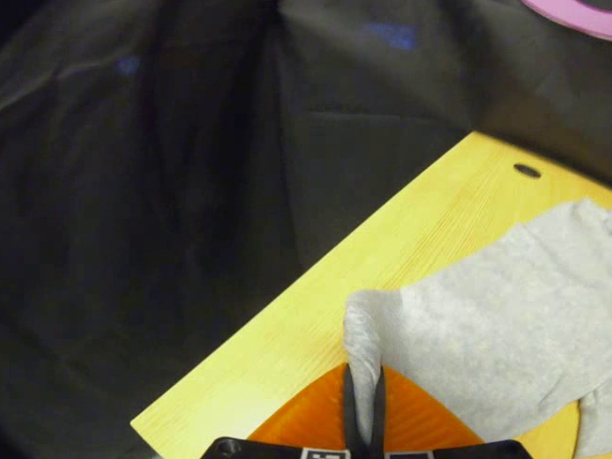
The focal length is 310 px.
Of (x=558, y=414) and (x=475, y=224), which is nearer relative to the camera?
(x=558, y=414)

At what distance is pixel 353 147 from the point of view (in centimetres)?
61.4

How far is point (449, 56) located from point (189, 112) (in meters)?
0.46

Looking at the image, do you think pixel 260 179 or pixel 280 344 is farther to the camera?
pixel 260 179

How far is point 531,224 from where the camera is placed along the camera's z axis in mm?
266

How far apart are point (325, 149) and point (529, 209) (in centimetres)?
44.2

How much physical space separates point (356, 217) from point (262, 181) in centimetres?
25.2

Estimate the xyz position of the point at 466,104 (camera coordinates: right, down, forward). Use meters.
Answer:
(0.297, -0.288, 0.482)

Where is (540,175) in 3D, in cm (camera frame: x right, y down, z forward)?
(38.8, -11.5, 38.8)

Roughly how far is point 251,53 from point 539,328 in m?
0.60

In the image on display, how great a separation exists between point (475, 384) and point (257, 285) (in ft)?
2.12

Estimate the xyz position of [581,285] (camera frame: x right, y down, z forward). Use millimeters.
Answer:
(247, 56, 183)

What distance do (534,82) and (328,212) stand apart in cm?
57.7

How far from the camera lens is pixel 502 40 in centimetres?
34.8

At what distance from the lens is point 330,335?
0.19 meters

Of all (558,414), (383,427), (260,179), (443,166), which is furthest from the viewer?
(260,179)

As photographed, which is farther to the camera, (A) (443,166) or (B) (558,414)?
(A) (443,166)

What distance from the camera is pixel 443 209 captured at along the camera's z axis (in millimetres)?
313

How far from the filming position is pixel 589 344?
13.6 centimetres

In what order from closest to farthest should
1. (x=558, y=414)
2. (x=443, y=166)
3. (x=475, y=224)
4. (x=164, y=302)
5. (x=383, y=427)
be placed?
(x=383, y=427) → (x=558, y=414) → (x=475, y=224) → (x=443, y=166) → (x=164, y=302)

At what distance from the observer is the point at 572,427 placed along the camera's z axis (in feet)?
0.32

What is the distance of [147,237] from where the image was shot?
1.367ft

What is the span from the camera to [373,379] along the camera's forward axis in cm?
12.0
